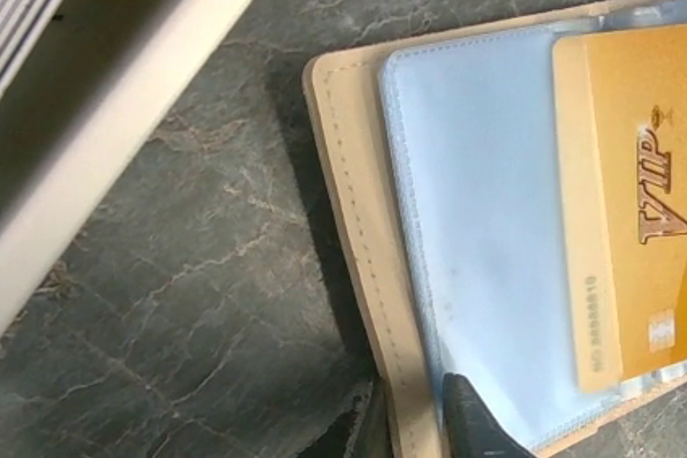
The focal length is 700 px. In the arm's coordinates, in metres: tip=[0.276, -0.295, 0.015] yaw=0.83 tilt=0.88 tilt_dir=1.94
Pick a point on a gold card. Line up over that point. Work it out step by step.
Gold card: at (650, 84)
Where the gripper would land: (409, 391)
Error right in the picture ≈ 0.059 m
Error up in the picture ≈ 0.067 m
Picture right, in the arm's axes = (cos(yaw), sin(yaw)) = (cos(0.83), sin(0.83)) = (0.675, 0.738)
Picture up, in the arm's axes = (-sin(yaw), cos(yaw)) = (-0.738, 0.675)
Move = error right × picture right + error up × picture up = 0.059 × (0.675, 0.738) + 0.067 × (-0.738, 0.675) = (-0.010, 0.089) m
Goal = tip + move = (0.276, -0.295) + (-0.010, 0.089) = (0.266, -0.206) m
Length of the move = √((-0.010)² + 0.089²) = 0.090 m
Lined up before moving (within 0.02 m)? 0.090 ≥ 0.02, so no
